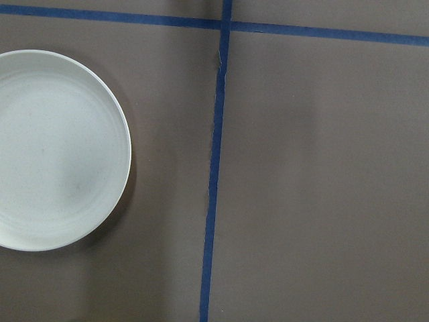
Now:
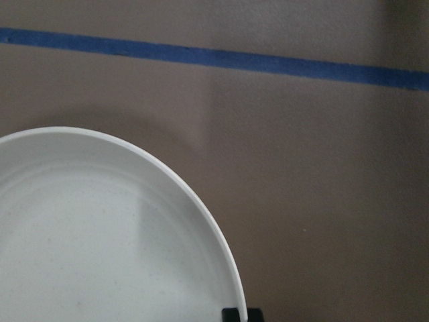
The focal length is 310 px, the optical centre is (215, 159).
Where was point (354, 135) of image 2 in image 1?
[160, 53]
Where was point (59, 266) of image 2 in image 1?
[3, 137]
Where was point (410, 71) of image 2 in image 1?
[185, 18]
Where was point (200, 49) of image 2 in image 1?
[74, 10]
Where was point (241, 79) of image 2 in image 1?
[98, 26]
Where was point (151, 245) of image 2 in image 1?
[55, 120]
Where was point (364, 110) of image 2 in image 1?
[164, 39]
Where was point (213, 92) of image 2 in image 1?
[83, 33]
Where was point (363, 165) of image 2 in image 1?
[165, 69]
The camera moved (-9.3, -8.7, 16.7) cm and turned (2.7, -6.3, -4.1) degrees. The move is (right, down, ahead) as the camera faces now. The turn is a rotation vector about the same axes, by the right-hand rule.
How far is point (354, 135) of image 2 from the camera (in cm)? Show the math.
Same point in image 1: (160, 53)
Lens distortion: small
Corrected for the turn = (160, 53) rotated by (-2.7, 6.3, 4.1) degrees = (202, 68)
Shift in x = 202 - 354 = -152 px
Pixels from centre = 202 - 215 = -13 px
Depth = (focal length × move right - pixels from centre × move ahead) / shift = (310 × (-9.3) - (-13) × 16.7) / (-152) = (-2883 - (-217.1)) / (-152) = -2665.9 / (-152) = 17.5 cm
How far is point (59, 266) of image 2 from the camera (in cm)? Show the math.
Same point in image 1: (3, 137)
Lens distortion: small
Corrected for the turn = (3, 137) rotated by (-2.7, 6.3, 4.1) degrees = (52, 140)
Shift in y = 140 - 266 = -126 px
Pixels from centre = 140 - 159 = -19 px
Depth = (focal length × move down - pixels from centre × move ahead) / shift = (310 × (-8.7) - (-19) × 16.7) / (-126) = (-2697 - (-317.3)) / (-126) = -2379.7 / (-126) = 18.9 cm
